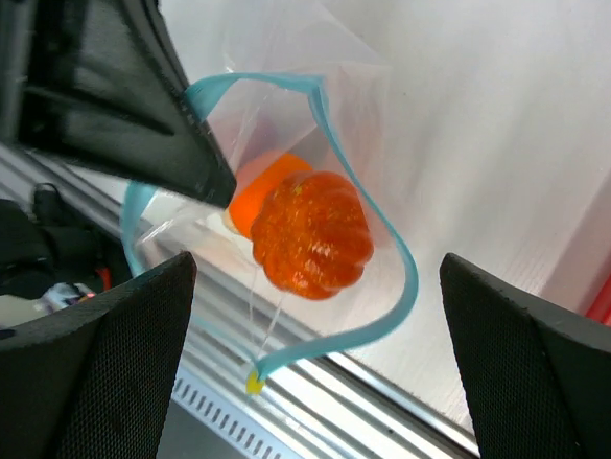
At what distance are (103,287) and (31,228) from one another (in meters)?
0.117

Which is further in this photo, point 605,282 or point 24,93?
point 605,282

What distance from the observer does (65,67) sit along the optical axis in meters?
0.155

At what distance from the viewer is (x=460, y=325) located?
121mm

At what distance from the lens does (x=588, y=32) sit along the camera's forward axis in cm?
32.5

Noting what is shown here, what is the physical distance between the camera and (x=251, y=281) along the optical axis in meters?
0.431

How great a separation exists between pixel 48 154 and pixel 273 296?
285 millimetres

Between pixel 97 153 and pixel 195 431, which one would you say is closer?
pixel 97 153

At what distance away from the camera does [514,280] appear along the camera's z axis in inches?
13.60

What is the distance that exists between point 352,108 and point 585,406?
0.363 metres

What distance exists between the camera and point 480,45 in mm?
354

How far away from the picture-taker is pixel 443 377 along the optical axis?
0.366 metres

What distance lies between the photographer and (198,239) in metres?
0.453

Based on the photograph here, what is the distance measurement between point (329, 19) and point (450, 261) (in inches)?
13.76

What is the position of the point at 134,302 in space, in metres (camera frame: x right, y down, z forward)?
(-0.042, 0.018, 0.102)

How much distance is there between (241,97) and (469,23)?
22.9cm

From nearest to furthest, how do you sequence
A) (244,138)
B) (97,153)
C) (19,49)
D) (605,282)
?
(19,49) → (97,153) → (605,282) → (244,138)

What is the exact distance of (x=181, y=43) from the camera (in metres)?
0.459

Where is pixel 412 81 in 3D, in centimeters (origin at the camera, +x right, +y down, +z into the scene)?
(9.9, -13.9, 37.5)

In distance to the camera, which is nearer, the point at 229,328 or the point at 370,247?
the point at 370,247

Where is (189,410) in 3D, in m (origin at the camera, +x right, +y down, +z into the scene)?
(-0.128, 0.199, 0.455)

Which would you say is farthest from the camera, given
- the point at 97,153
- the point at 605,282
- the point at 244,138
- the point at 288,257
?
the point at 244,138

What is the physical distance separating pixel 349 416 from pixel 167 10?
1.568 ft
